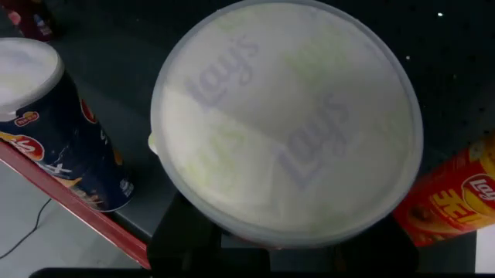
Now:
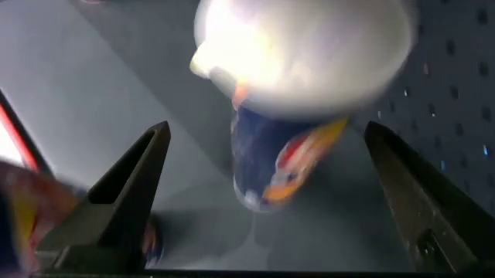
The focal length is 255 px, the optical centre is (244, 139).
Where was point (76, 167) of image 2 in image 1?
hidden
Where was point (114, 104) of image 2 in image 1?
hidden
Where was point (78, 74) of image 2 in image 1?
hidden
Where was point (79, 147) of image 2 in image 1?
hidden
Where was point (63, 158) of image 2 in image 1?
hidden
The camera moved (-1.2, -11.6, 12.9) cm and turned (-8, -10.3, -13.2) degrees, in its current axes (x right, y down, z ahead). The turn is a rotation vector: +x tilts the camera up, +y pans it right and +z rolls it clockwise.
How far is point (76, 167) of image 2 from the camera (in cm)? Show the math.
Match in image 1: hidden, so can't triangulate
Depth by eye ≈ 26.3 cm
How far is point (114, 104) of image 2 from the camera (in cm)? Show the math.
Match in image 1: hidden, so can't triangulate
Depth by eye ≈ 29.9 cm
